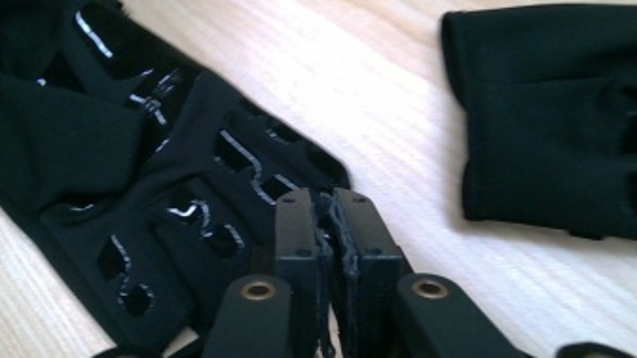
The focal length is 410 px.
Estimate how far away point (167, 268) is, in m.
0.135
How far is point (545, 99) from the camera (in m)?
0.146
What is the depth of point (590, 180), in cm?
13.5
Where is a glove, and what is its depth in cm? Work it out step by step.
Position in the image: (131, 161)
Opposite edges: (24, 230), (189, 61)
Apparent size = √((189 − 24)² + (230 − 61)²) = 236 px
Real size ≈ 9.1 cm
Distance = focal length × real size / apparent size = 410 × 9.1 / 236 = 15.8 cm
